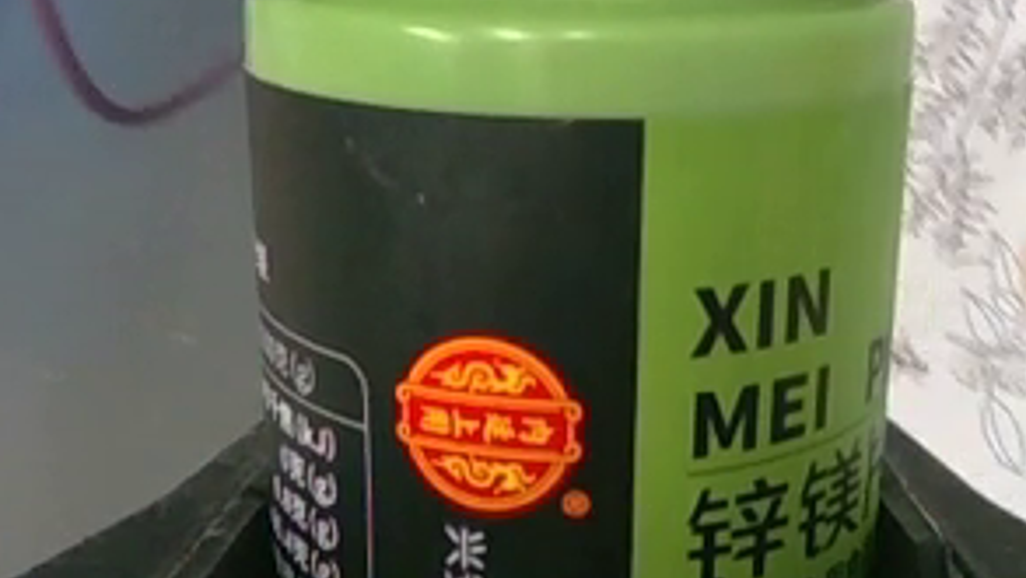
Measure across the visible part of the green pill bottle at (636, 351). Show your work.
Physical size ~ 4.5 cm
Opposite edges: (265, 325), (887, 370)
Size in pixels = sqrt((887 - 265)**2 + (370 - 325)**2) = 624 px
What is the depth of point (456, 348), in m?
0.09
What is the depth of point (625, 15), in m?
0.08
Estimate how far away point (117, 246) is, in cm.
56.6
